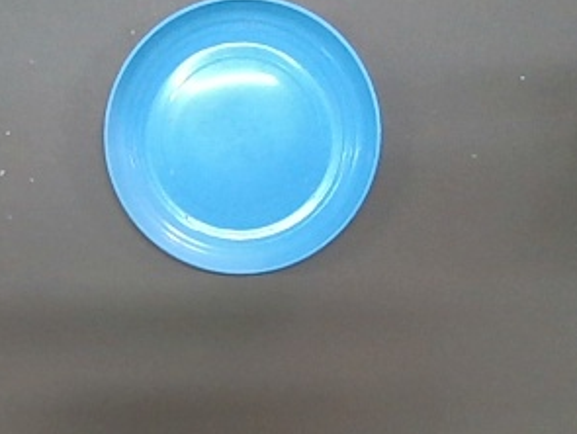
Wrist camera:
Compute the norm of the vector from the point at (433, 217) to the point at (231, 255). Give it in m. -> 0.158 metres.
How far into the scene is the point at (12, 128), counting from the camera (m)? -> 0.549 metres.
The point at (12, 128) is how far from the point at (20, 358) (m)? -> 0.179 metres.
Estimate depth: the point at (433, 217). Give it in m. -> 0.605 metres.
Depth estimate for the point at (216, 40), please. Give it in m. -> 0.554 metres.
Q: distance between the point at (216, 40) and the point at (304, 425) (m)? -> 0.307 metres.
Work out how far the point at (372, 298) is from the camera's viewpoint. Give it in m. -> 0.605 metres.
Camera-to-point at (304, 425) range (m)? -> 0.608 metres.
